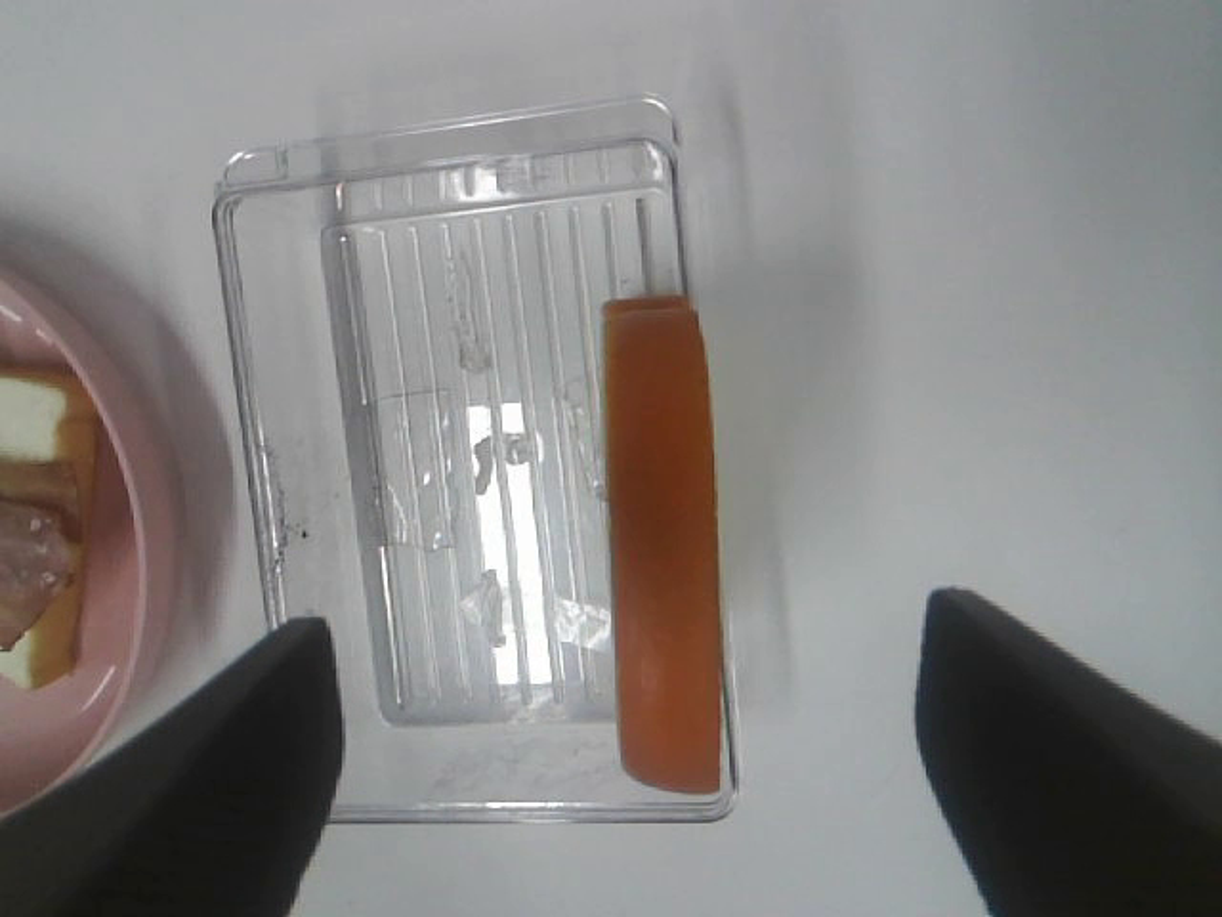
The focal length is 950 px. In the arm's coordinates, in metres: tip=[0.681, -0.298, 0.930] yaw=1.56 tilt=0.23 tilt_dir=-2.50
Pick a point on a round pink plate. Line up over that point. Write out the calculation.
Round pink plate: at (52, 726)
Spot straight below the gripper: (644, 547)
Gap right in the picture: about -0.222 m
Gap up in the picture: about -0.120 m
Picture right, in the arm's axes = (cos(yaw), sin(yaw)) = (cos(1.56), sin(1.56)) = (0.011, 1.000)
Picture up, in the arm's axes = (-sin(yaw), cos(yaw)) = (-1.000, 0.011)
Move = gap right * picture right + gap up * picture up = -0.222 * (0.011, 1.000) + (-0.120) * (-1.000, 0.011) = (0.118, -0.223) m
Goal = tip + move = (0.681, -0.298) + (0.118, -0.223) = (0.799, -0.521) m
Length of the move = sqrt(0.118^2 + (-0.223)^2) = 0.252 m
Lined up before the move (within 0.02 m)? 0.252 >= 0.02, so no
